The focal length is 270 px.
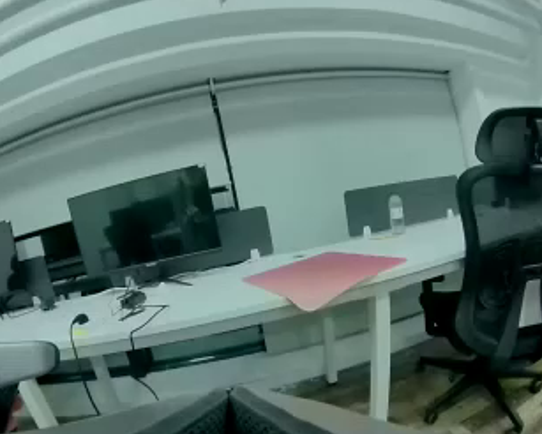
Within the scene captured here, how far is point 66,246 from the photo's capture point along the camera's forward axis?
110.6cm

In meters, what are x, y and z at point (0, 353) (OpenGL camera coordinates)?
(-0.159, -0.076, -0.096)

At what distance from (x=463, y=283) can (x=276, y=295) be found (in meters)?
0.624

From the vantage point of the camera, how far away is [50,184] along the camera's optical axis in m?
1.115

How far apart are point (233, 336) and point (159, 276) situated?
2.483 feet

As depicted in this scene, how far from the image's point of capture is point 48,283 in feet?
3.001

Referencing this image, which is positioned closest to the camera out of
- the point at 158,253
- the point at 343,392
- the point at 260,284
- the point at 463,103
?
the point at 260,284

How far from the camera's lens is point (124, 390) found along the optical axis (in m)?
1.232

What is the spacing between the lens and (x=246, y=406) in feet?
0.281

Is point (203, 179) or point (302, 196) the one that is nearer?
point (203, 179)

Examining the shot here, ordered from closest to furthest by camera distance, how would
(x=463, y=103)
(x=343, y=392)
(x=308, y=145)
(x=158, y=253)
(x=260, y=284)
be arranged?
(x=260, y=284), (x=158, y=253), (x=343, y=392), (x=308, y=145), (x=463, y=103)

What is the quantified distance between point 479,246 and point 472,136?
4.314ft

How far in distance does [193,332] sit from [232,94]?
45.65 inches

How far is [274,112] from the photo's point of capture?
4.453 feet

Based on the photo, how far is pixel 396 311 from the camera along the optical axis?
1622mm

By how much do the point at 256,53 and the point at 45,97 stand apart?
3.488ft

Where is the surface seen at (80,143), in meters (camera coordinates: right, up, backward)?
(-0.950, 0.406, -1.151)

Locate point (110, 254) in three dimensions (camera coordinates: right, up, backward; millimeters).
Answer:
(-617, -133, -905)

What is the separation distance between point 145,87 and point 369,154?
1227mm

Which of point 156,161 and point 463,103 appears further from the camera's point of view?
point 463,103

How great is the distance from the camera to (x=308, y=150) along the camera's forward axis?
139.7 centimetres

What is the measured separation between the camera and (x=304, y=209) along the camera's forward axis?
1393 mm

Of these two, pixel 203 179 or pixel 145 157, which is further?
pixel 145 157
